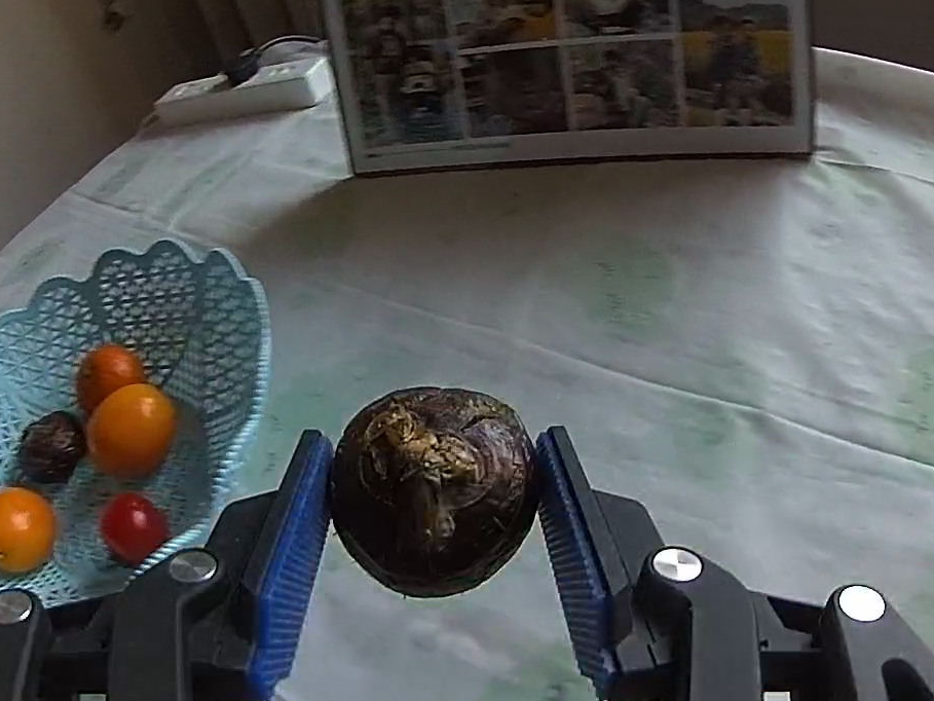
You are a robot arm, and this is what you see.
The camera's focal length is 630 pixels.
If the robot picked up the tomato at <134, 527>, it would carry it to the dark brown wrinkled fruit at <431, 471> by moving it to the right in the frame.
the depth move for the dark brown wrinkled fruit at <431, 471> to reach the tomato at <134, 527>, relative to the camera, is farther
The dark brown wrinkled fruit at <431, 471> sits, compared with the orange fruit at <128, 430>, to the right in the photo.
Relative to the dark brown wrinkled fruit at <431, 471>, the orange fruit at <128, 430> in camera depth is farther.
